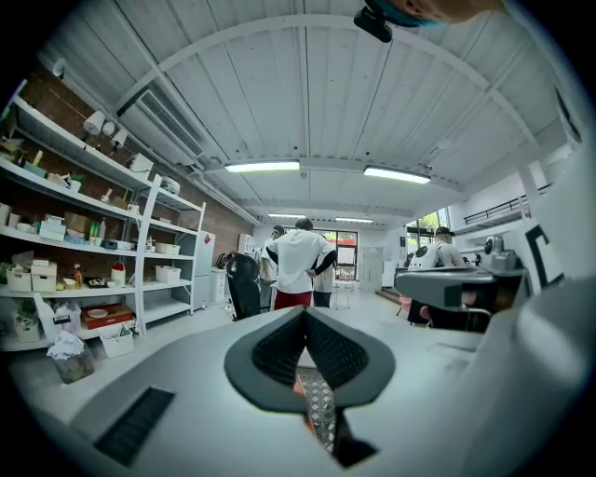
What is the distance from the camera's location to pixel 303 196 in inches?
146.10

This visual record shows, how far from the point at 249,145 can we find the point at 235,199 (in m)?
2.491

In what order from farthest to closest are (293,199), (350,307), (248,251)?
(248,251)
(293,199)
(350,307)

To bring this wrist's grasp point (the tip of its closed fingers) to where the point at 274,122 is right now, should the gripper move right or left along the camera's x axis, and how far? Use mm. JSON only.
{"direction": "left", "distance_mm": 345}

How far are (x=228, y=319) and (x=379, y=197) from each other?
168.86 inches

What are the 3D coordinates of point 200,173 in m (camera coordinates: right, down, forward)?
(-1.884, -1.191, 2.212)

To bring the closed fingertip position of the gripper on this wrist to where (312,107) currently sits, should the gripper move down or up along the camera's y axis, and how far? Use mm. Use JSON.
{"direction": "up", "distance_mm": 1572}

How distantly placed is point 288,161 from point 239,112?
935mm

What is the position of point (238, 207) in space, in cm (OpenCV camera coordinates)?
(-172.4, -82.2, 374.7)

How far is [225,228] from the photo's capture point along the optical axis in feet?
12.614

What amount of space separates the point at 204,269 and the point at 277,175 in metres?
2.395

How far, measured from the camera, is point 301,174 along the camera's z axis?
2.717 m

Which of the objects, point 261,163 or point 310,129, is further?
point 261,163

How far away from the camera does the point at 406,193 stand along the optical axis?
9.274 ft

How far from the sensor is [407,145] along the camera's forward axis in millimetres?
1562

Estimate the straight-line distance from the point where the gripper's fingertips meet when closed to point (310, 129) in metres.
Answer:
2.159

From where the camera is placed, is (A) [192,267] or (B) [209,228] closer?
(A) [192,267]

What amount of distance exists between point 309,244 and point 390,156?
203.2 centimetres

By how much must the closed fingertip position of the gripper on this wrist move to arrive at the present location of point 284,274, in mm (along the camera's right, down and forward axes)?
(-160, 330, 1260)

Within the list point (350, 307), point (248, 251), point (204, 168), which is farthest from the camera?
point (248, 251)

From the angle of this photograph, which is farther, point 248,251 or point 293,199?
point 248,251

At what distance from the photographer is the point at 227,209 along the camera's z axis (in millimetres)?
3881

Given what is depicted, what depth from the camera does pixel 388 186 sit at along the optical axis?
272.5 cm

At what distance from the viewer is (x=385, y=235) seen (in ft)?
16.209

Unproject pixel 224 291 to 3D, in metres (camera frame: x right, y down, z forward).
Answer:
(-1.888, 1.392, 3.162)

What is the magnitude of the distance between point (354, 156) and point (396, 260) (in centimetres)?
444.8

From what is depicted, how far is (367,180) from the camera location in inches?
104.39
